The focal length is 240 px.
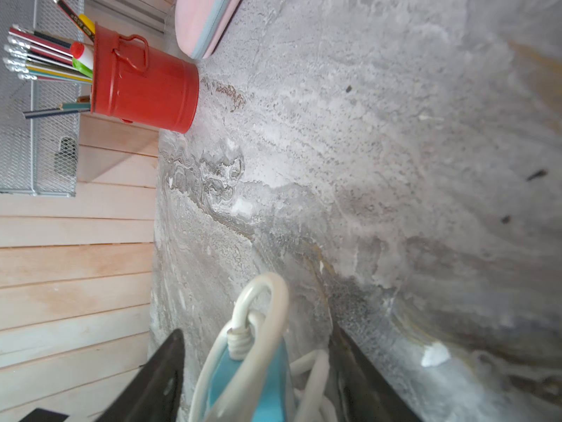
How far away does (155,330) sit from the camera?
43.3cm

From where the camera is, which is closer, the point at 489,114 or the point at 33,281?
the point at 489,114

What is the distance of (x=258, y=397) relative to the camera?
82 mm

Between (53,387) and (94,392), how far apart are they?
0.243 ft

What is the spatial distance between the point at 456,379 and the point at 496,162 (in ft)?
0.254

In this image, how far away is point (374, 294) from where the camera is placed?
0.402ft

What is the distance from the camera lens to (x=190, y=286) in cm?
30.7

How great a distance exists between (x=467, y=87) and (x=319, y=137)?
0.071 metres

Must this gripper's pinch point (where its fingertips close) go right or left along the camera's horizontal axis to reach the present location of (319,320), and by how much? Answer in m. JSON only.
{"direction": "right", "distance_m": 0.031}

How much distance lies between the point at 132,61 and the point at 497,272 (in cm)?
34.1

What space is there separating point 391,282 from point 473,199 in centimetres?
4.6

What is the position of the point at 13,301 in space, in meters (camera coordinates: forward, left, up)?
(0.369, 0.469, -0.150)

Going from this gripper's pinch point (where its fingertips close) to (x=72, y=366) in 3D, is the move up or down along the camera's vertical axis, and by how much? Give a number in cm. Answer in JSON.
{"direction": "down", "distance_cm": 23.9}

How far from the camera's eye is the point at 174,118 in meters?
0.298

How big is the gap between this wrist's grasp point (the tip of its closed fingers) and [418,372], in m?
0.070

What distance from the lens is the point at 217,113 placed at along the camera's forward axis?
0.843ft

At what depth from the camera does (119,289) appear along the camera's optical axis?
481 mm

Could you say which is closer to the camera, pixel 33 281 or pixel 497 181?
pixel 497 181

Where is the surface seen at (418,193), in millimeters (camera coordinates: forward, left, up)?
(109, -59, 7)

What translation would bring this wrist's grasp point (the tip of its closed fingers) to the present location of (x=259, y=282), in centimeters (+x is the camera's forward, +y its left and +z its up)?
(1.5, 0.2, 1.8)

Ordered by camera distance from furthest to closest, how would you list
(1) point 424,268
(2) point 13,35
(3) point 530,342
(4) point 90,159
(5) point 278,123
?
(4) point 90,159, (2) point 13,35, (5) point 278,123, (1) point 424,268, (3) point 530,342

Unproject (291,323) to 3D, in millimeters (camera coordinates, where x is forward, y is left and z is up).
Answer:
(164, -6, -72)

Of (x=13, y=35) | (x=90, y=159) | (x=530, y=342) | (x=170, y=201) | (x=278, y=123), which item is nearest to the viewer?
(x=530, y=342)

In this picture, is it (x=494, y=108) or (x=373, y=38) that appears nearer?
(x=494, y=108)

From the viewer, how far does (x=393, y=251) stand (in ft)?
0.382

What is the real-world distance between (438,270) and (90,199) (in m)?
0.559

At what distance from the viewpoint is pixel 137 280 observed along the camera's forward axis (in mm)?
504
